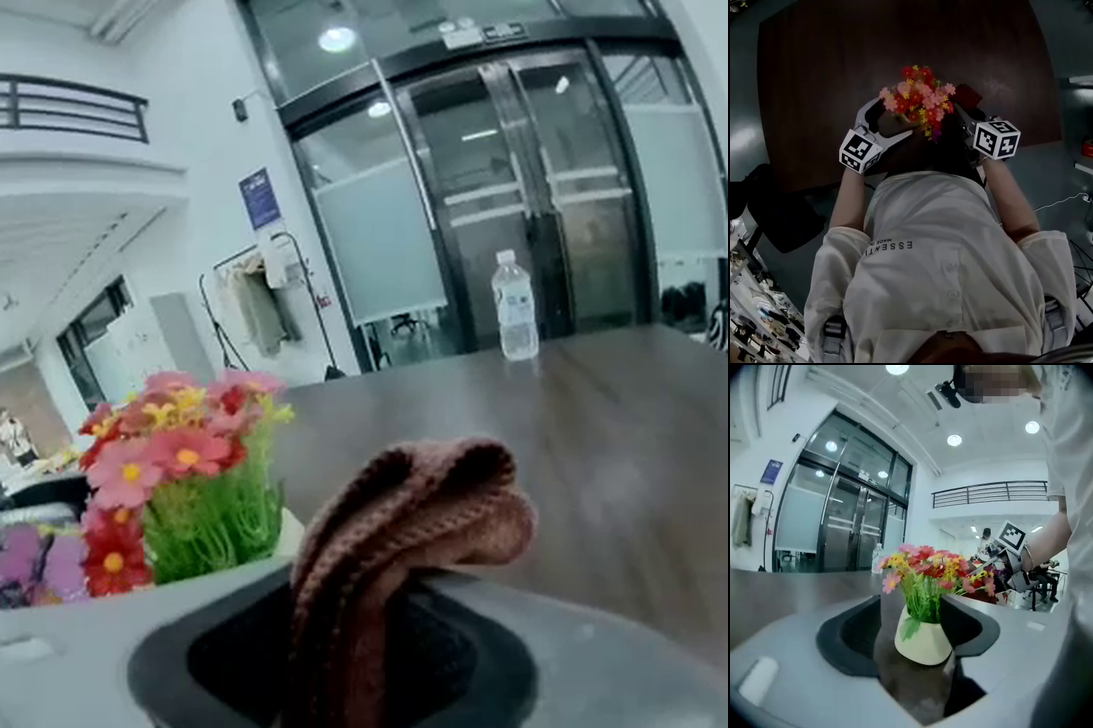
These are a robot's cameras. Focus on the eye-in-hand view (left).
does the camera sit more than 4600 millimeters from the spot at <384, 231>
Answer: no
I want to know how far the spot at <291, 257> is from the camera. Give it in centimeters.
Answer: 229.7 centimeters
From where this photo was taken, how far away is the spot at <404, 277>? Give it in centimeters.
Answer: 250.2 centimeters
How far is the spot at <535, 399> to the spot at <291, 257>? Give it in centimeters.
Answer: 224.4 centimeters
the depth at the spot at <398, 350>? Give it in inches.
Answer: 110.4 inches
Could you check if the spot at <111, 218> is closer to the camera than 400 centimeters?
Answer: yes
